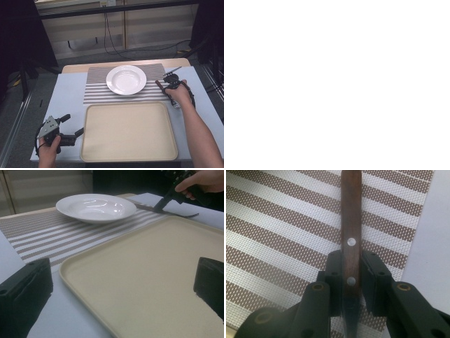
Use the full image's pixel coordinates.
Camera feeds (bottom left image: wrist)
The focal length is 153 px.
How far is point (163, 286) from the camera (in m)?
0.22
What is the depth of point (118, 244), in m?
0.31
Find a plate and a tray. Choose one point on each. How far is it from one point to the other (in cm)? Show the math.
Plate: pixel (96, 207), depth ~ 46.8 cm
Tray: pixel (155, 275), depth ~ 24.1 cm
Gap in the image plane ~ 20.9 cm
Depth gap = 46.8 - 24.1 = 22.7 cm
Straight-line distance = sqrt(gap in the image plane**2 + depth gap**2) = sqrt(20.9**2 + 22.7**2) = 30.9 cm
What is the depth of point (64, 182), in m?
1.59
